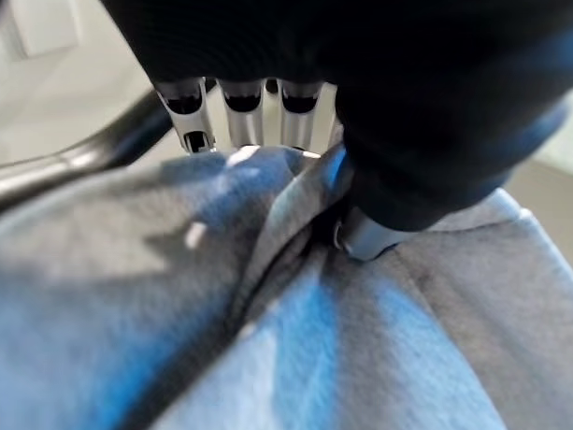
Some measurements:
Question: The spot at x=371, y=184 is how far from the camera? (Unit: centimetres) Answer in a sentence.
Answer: The distance from the camera to the spot at x=371, y=184 is 7.4 centimetres.

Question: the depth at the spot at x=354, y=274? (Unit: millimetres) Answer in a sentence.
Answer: The spot at x=354, y=274 sits 102 millimetres from the camera.

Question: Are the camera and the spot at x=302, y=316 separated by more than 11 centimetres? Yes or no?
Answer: no

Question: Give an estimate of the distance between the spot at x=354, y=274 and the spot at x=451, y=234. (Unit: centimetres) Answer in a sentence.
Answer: Between the spot at x=354, y=274 and the spot at x=451, y=234, the distance is 3.7 centimetres.

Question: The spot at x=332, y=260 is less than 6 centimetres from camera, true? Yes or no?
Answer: no

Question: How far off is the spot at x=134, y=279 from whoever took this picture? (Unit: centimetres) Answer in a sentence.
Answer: The estimated depth of the spot at x=134, y=279 from the camera is 9.8 centimetres.

